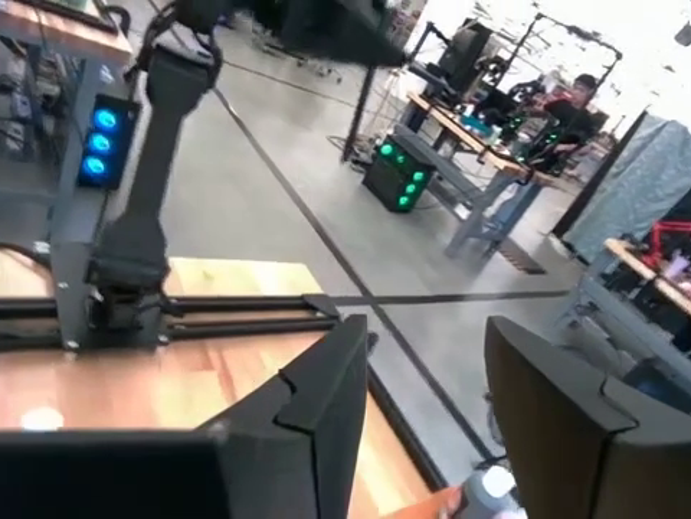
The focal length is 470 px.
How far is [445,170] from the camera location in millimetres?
3685

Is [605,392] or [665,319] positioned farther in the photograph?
[665,319]

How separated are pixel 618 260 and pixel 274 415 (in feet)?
11.788

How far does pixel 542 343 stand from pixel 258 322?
730mm

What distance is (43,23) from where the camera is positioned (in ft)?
4.750

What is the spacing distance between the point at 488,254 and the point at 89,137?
10.170ft

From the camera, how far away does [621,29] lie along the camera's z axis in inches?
178.52

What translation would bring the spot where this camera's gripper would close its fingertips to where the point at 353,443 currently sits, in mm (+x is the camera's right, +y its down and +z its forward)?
(-19, 17, -20)

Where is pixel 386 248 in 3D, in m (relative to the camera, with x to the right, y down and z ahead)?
(0.296, -0.077, 3.282)

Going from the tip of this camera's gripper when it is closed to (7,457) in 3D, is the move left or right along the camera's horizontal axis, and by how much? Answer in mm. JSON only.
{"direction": "left", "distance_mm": 45}

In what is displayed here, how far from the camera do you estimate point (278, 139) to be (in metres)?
4.014

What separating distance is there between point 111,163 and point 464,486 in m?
2.204

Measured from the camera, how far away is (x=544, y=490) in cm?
7.4

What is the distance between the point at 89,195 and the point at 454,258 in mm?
2476

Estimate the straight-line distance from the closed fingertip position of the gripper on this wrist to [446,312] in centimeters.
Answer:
290.6

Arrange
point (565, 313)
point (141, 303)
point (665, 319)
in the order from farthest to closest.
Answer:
point (565, 313), point (665, 319), point (141, 303)

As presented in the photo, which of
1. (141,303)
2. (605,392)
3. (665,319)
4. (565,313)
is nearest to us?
(605,392)

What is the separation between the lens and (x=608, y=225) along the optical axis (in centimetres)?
384.3

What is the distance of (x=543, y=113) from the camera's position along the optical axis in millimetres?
3400

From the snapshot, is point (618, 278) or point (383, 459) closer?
point (383, 459)

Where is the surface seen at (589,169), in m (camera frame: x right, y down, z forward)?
(2.316, -0.855, 4.220)

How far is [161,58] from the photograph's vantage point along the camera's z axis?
603 mm

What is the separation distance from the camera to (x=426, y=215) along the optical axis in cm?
414.1

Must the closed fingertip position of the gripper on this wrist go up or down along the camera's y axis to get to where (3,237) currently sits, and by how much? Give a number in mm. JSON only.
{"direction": "up", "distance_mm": 99}

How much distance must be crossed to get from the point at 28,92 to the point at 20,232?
0.697 meters

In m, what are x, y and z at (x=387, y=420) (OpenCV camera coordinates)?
(0.070, 0.258, 0.750)

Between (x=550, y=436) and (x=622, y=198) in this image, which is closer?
(x=550, y=436)
